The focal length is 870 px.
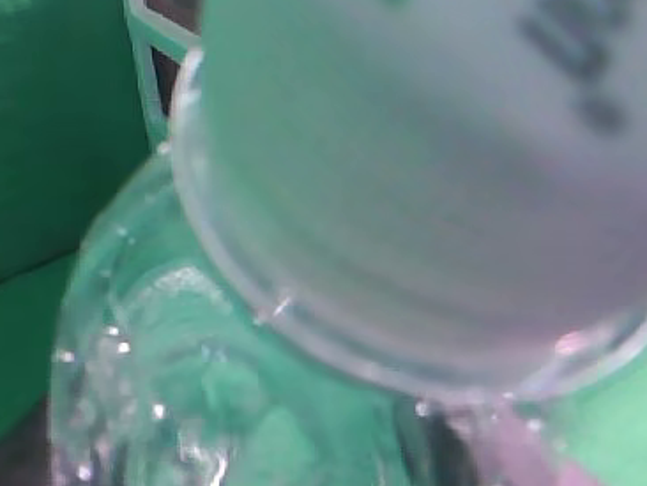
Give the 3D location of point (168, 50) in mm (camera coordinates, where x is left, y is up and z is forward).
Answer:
(111, 138, 608)

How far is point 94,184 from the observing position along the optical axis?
0.709 metres

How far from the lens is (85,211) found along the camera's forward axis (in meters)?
0.714

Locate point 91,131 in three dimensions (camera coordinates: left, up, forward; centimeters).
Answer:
(18.8, 9.0, 68.7)

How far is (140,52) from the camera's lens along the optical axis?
0.661 meters

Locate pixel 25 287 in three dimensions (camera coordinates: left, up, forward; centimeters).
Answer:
(23.8, -3.6, 68.8)

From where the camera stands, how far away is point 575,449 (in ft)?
1.734

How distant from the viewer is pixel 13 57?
62.5 centimetres

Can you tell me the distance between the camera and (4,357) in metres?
0.618

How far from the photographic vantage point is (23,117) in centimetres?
65.0

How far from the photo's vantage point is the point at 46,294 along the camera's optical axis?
67.8 centimetres

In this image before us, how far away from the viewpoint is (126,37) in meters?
0.669
